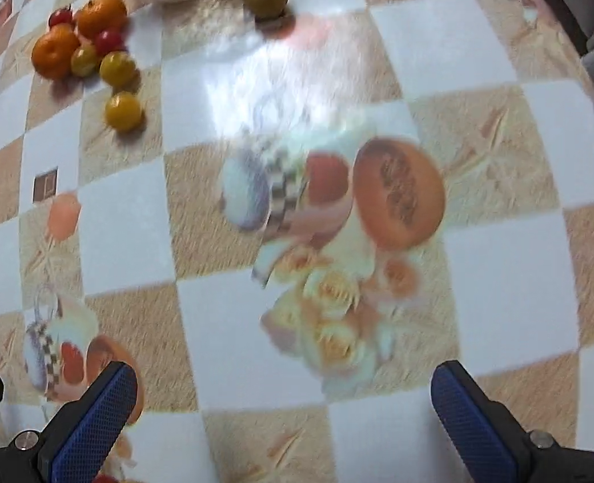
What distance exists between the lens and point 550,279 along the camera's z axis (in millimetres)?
128

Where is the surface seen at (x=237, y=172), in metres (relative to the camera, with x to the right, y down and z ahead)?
(-0.028, -0.033, 0.163)

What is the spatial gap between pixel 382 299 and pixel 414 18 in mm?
150

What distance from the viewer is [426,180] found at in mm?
147

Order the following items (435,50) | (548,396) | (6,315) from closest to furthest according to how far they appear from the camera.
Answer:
(548,396) < (435,50) < (6,315)

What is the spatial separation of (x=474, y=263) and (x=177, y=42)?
0.663 ft

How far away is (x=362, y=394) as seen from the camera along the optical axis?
0.141m

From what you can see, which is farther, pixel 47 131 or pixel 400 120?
pixel 47 131

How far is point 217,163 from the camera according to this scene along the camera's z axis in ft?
0.541

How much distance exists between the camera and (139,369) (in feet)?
0.521

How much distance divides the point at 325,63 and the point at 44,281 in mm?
204

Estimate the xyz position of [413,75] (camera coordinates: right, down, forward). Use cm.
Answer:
(5.8, -8.2, 15.4)

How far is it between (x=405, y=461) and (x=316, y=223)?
11.7 centimetres

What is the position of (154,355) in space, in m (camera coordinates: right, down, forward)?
(-0.071, 0.056, 0.158)

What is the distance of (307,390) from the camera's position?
0.476 ft

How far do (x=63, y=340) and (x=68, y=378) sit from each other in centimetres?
2.3

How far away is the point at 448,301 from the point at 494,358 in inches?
1.38

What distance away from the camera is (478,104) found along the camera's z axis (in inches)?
5.68

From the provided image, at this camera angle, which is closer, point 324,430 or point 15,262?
point 324,430

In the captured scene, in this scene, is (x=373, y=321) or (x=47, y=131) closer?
(x=373, y=321)

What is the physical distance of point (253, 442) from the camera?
0.477 feet

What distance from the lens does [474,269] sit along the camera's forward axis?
13.8 centimetres

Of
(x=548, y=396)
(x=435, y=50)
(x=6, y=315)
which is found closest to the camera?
(x=548, y=396)
